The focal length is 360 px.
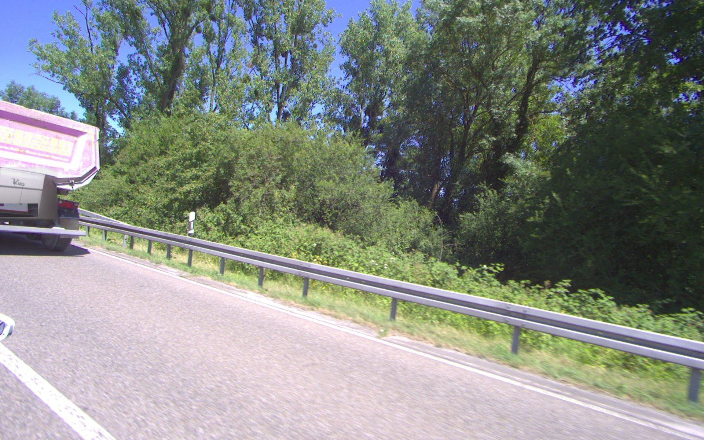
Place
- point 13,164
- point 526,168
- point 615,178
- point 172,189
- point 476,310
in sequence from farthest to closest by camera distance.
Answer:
point 526,168
point 172,189
point 615,178
point 13,164
point 476,310

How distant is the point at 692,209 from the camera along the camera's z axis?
8380 mm

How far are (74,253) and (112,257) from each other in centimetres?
130

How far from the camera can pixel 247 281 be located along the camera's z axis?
29.1ft

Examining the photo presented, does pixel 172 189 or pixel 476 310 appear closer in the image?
pixel 476 310

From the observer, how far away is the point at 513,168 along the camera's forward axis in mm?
23651

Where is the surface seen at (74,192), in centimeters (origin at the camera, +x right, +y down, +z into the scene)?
(-574, -75, 745)

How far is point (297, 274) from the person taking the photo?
24.5 ft

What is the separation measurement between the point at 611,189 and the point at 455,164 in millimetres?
15796

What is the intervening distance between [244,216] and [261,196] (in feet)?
3.37

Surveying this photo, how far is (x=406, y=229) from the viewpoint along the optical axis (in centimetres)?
1842

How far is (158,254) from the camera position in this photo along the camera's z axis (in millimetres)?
11302

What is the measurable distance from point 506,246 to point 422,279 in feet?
42.0

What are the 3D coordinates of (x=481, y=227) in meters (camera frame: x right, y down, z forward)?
(7.25, -0.13, 20.50)

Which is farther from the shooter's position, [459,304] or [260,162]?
[260,162]

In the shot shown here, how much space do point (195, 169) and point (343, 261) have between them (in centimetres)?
831

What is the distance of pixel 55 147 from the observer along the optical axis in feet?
23.7

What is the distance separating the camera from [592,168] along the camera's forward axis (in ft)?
38.7

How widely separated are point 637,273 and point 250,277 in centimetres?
1215

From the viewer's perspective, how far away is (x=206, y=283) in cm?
785

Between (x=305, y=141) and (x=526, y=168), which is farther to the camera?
(x=526, y=168)

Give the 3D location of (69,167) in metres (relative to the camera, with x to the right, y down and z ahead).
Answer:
(-5.75, -1.22, 7.33)

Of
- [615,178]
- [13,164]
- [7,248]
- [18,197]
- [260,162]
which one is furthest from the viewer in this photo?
[260,162]
